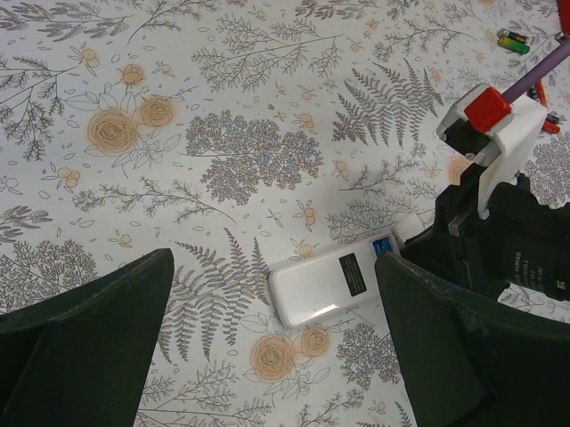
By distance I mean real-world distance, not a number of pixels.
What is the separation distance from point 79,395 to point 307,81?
1.110 feet

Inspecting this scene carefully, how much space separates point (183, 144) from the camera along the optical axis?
30.9cm

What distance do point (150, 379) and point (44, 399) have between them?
0.228m

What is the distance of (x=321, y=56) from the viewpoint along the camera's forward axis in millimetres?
367

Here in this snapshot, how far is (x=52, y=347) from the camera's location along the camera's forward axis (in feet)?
0.234

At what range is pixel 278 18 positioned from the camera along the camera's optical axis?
0.359m

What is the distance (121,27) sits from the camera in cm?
31.1

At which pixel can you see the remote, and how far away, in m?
(343, 285), 0.312 m

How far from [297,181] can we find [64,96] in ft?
0.696

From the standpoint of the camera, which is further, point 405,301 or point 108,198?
point 108,198

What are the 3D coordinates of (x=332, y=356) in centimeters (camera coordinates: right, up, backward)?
(5.0, -12.7, -31.7)

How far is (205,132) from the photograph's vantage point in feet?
1.041

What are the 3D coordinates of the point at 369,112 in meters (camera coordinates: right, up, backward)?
(0.097, 0.111, -0.372)

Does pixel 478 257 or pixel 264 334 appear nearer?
pixel 478 257

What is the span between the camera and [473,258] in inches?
9.40

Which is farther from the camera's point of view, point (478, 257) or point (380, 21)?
point (380, 21)

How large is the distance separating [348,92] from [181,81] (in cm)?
17.1

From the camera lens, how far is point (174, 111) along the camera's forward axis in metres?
0.312
